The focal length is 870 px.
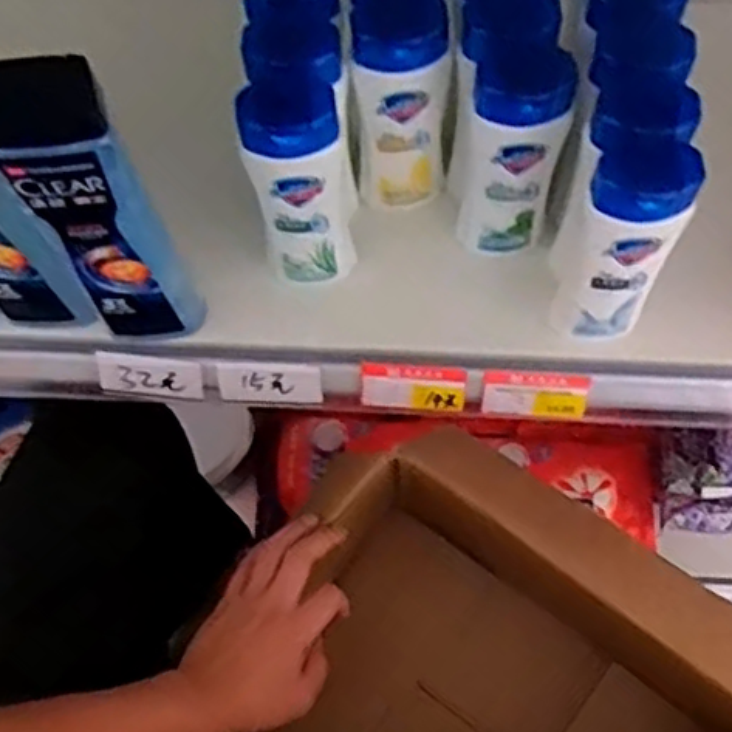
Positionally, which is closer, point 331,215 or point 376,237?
point 331,215

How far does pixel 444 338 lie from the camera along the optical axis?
62.4cm

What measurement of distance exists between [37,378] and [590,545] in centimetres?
44.9

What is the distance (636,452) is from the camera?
967 mm

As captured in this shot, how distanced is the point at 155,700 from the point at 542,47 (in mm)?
440

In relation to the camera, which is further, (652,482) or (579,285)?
(652,482)

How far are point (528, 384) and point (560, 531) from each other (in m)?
0.194

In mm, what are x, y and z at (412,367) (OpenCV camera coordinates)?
(31, 3, 579)

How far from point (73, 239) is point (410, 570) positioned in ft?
1.390

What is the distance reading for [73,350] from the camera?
59.4 cm

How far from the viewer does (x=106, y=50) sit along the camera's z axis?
75.4cm

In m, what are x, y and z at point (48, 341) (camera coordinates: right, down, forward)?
(-0.210, -0.014, 0.592)

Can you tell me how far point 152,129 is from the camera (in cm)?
80.1

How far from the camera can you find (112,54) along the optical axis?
0.758 metres

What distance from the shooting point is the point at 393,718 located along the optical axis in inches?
29.29

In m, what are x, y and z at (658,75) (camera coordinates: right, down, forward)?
(0.153, -0.150, 0.473)

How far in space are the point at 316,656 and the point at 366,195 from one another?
0.334 m

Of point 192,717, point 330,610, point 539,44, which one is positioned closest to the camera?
point 539,44

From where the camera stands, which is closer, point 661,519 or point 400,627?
point 400,627

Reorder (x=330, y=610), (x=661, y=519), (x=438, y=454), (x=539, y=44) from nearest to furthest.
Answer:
(x=539, y=44), (x=330, y=610), (x=438, y=454), (x=661, y=519)

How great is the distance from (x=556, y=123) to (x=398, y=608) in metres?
0.447

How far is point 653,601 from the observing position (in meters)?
0.673

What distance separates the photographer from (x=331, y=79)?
502 mm
